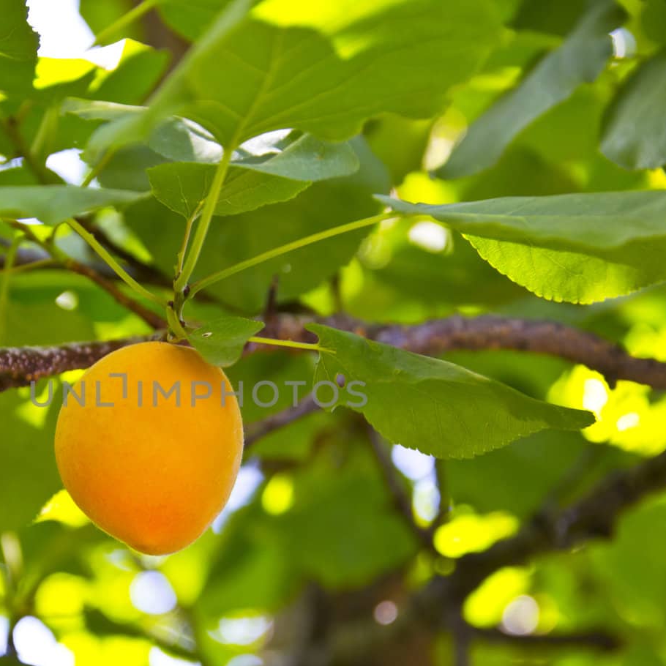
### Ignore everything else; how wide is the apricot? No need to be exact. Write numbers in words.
Four centimetres

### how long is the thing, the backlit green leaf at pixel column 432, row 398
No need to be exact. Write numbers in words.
Six centimetres

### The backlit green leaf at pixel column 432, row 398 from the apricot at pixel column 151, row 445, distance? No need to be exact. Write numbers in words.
Seven centimetres

